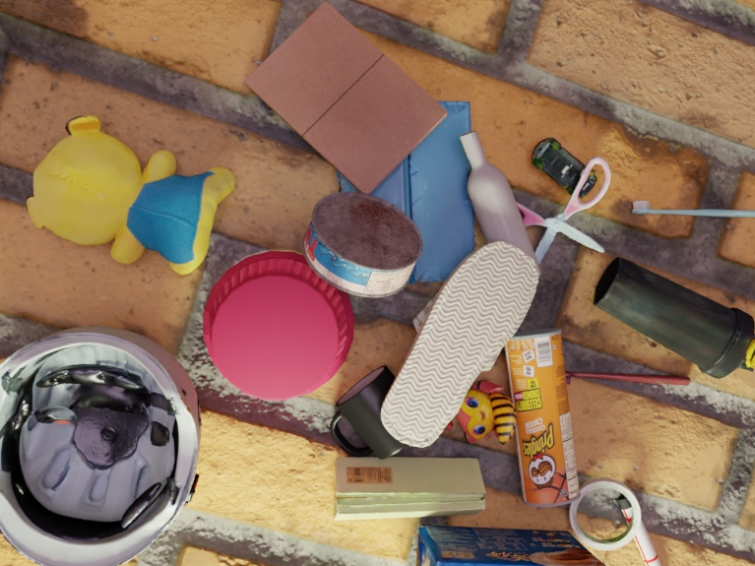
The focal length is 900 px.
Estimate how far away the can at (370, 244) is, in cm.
102.5
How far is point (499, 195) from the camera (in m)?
1.092
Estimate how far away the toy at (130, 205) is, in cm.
104.4
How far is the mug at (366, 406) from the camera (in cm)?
111.5
